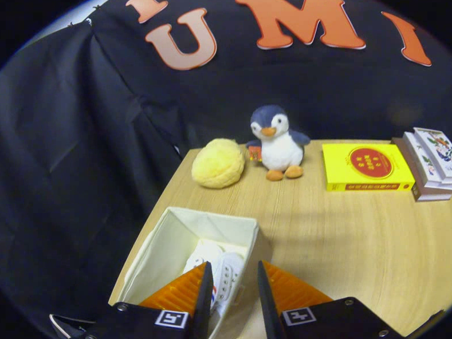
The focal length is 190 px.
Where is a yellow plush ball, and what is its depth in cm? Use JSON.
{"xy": [218, 162], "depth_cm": 49.7}
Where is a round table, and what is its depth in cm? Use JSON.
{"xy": [363, 243], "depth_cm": 31.1}
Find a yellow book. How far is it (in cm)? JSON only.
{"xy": [366, 167], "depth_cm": 39.9}
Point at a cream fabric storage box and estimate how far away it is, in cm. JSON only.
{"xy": [180, 227], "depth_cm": 38.3}
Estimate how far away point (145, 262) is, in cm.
30.1
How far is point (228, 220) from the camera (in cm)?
29.6
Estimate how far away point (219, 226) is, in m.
0.328
